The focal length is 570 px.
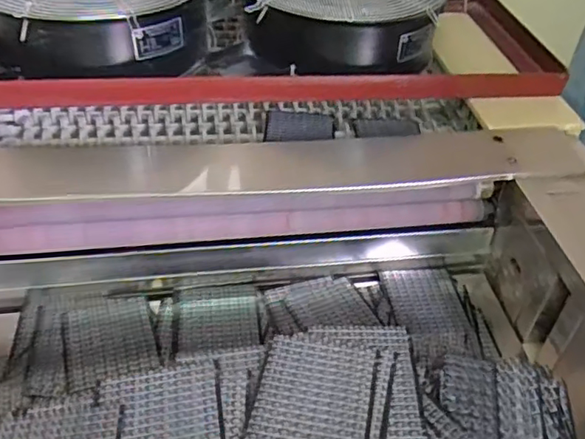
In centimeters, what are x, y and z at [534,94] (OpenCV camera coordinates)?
(37.8, -19.4, 87.1)

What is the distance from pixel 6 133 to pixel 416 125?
0.587m

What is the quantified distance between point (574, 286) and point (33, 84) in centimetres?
70.4

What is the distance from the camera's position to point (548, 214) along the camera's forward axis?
66.6 cm

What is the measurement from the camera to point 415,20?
2.739 feet

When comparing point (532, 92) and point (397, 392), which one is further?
point (532, 92)

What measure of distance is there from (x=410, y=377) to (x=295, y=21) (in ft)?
1.705

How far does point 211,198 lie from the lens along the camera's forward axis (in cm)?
71.3

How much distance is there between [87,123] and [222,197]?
274 mm

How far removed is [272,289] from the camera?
0.765 metres

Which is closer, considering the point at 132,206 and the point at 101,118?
the point at 132,206

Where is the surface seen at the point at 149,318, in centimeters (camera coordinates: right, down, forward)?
(-17.7, 12.4, 73.1)

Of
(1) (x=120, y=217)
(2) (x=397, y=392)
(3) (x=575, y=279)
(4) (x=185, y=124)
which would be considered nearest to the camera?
(2) (x=397, y=392)

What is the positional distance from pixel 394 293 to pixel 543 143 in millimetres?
311

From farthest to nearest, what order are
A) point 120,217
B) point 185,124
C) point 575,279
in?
point 185,124
point 120,217
point 575,279

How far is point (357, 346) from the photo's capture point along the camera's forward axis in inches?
21.11

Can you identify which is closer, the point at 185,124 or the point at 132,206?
the point at 132,206

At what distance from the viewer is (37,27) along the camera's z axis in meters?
0.723

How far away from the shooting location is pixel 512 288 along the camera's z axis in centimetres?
75.7

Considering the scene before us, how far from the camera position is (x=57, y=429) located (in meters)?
0.475

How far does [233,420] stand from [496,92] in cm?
67.6

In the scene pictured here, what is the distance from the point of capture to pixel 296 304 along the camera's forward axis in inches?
29.21

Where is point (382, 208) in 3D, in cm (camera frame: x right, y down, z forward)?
(11.9, -1.5, 75.0)
